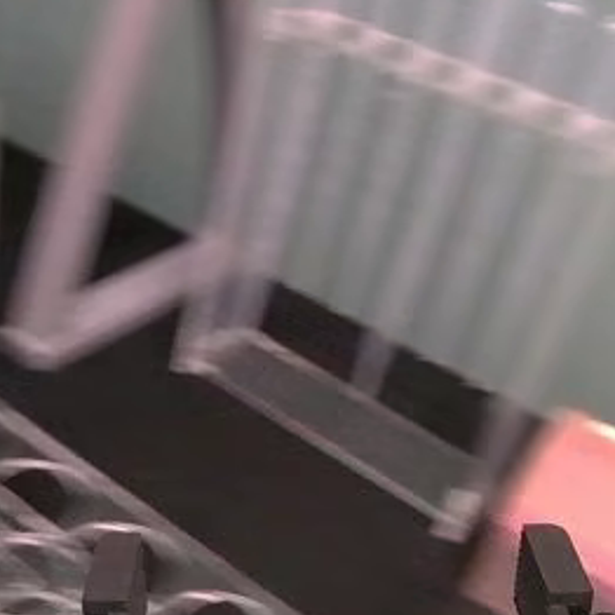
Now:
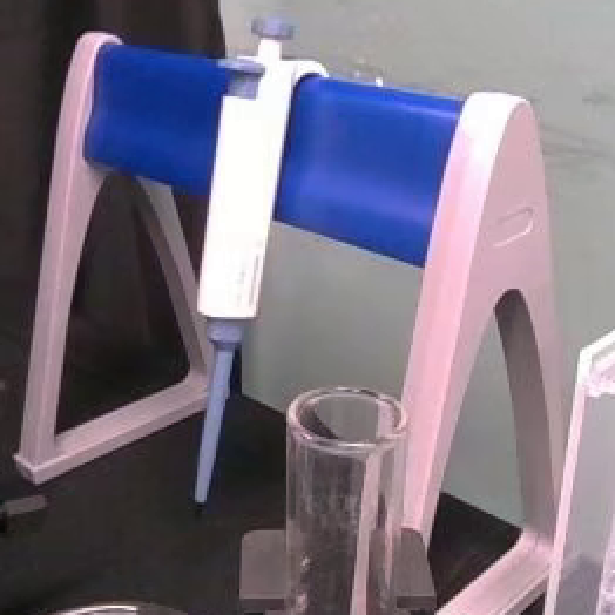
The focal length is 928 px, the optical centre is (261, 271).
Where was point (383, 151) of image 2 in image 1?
out of view
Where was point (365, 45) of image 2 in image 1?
out of view
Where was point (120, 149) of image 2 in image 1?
out of view
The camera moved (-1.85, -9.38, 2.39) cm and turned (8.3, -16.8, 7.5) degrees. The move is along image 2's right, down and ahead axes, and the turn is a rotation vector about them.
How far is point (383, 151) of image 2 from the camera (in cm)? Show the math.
Same point in image 1: out of view, so can't triangulate
Depth by eye ≈ 39.5 cm
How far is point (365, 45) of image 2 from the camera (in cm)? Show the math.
Same point in image 1: out of view, so can't triangulate
Depth by eye ≈ 88.3 cm
